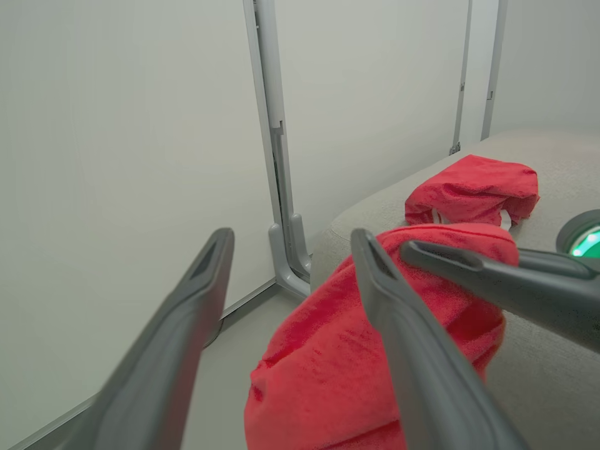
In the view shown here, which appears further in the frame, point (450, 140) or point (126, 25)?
point (450, 140)

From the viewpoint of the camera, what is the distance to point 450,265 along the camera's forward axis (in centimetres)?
11.3

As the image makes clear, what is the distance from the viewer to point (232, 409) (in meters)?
0.63

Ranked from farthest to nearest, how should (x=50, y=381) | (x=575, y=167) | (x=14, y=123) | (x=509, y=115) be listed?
(x=509, y=115) > (x=575, y=167) > (x=50, y=381) > (x=14, y=123)

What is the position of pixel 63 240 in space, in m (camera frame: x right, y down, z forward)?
(-0.395, 0.027, 0.503)

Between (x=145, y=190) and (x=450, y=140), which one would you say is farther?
(x=450, y=140)

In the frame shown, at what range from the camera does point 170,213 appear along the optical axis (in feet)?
2.02

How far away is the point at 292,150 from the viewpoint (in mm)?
790

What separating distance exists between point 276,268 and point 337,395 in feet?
2.47

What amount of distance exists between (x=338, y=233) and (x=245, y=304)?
0.46 metres

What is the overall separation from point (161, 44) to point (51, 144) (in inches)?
9.61

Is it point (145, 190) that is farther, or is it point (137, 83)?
point (145, 190)

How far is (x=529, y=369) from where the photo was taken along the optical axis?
33.3 cm

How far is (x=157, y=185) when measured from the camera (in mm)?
583

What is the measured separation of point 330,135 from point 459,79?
0.81 m

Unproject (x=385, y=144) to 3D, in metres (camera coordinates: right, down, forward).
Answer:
(0.303, -0.283, 1.060)

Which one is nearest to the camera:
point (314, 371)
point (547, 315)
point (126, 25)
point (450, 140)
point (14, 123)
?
point (547, 315)

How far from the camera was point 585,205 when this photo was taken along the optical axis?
47.7 cm

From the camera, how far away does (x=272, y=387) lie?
15.3 centimetres

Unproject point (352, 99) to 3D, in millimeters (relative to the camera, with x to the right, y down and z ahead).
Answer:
(152, -367, 873)

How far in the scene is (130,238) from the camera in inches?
22.68

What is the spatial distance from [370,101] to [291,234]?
48.2 centimetres

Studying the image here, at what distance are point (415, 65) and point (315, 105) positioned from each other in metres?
0.50
